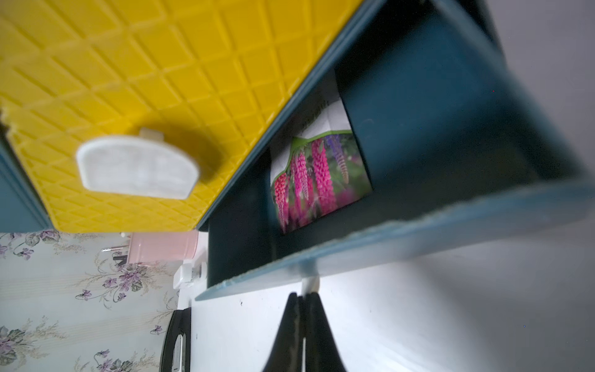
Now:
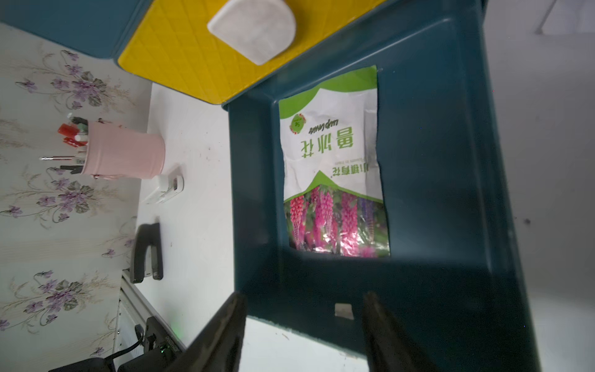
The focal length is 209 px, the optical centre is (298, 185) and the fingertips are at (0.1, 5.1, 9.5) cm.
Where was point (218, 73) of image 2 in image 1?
[161, 209]
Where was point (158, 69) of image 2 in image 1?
[100, 223]
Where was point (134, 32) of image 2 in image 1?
[43, 205]
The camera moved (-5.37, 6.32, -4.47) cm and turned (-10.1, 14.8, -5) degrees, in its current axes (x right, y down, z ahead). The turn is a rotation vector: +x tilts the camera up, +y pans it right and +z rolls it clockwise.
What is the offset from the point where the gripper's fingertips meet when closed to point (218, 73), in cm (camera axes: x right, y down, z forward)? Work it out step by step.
Same point in image 1: (161, 209)
Lens distortion: small
Without the rotation = (161, 209) rotated by (10.1, -14.8, 5) degrees = (65, 155)
Disparity in x = 65 - 218 = -153 px
Pixels from centre = 65 - 298 = -233 px
Depth = (focal length * move right - pixels from centre * move ahead) / disparity = (209 * (-5.37) - (-233) * (-4.47)) / (-153) = (-1122.33 - 1041.51) / (-153) = -2163.84 / (-153) = 14.1 cm
Right of the camera ~ -5.4 cm
Down from the camera ~ -7.1 cm
From the fingertips = (right, down, depth) - fingertips = (-5.4, -7.1, 14.1) - (0.1, 5.1, 9.5) = (-5.5, -12.2, 4.6) cm
Would the fingertips close on that exact spot? no
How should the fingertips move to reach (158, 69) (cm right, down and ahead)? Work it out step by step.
Same point in image 1: (100, 223)
Lens distortion: small
Without the rotation = (100, 223) rotated by (10.1, -14.8, 5) degrees = (-38, 166)
Disparity in x = -38 - 158 = -196 px
Pixels from centre = -38 - 298 = -336 px
Depth = (focal length * move right - pixels from centre * move ahead) / disparity = (209 * (-5.37) - (-336) * (-4.47)) / (-196) = (-1122.33 - 1501.92) / (-196) = -2624.25 / (-196) = 13.4 cm
Right of the camera ~ -9.0 cm
Down from the camera ~ -6.9 cm
From the fingertips = (right, down, depth) - fingertips = (-9.0, -6.9, 13.4) - (0.1, 5.1, 9.5) = (-9.1, -12.0, 3.9) cm
Would the fingertips close on that exact spot? no
